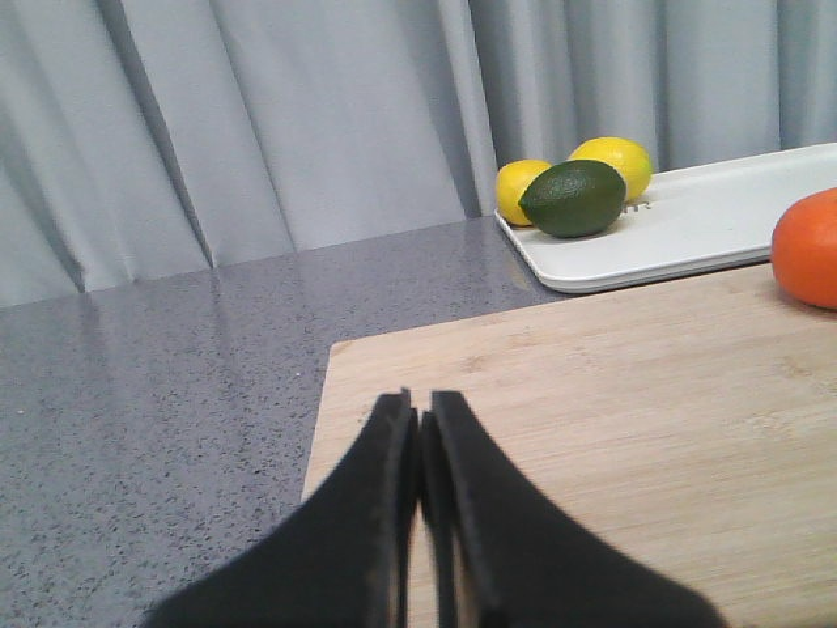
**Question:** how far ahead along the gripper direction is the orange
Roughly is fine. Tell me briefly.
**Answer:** Looks like 20 cm.

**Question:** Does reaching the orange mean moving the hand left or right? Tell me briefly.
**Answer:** From what I can see, right.

